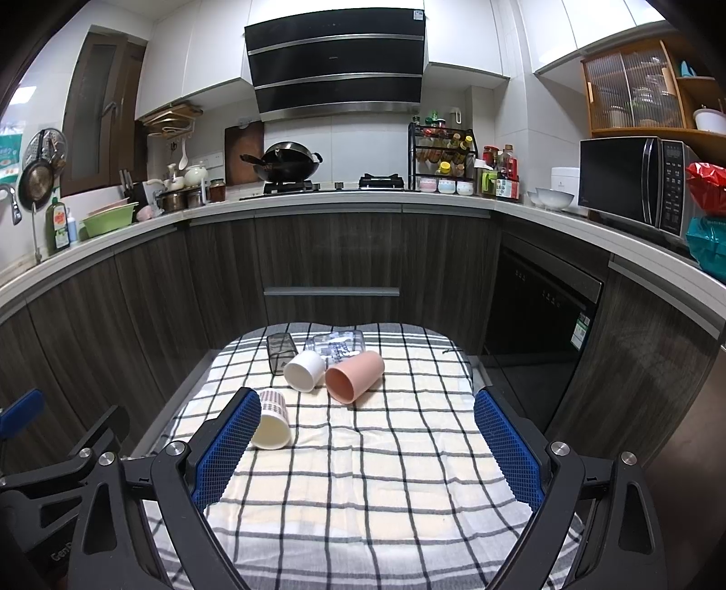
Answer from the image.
Locate the pink cup and estimate the distance from the camera (millimeters). Return JSON. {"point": [354, 375], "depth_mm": 474}
Could you estimate how far the patterned cup is from the camera? I need it in millimeters. Return JSON. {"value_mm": 376}
